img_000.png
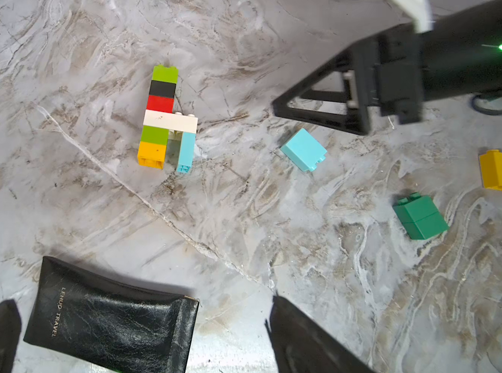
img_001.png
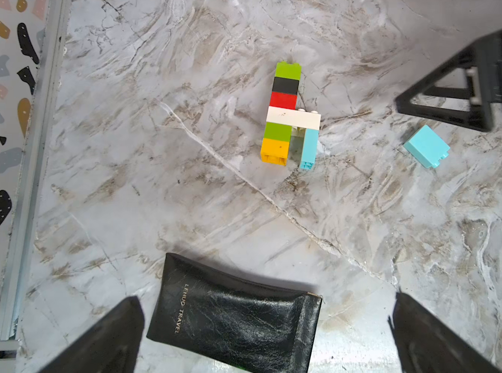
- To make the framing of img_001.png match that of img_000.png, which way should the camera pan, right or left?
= right
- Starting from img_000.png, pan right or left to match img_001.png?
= left
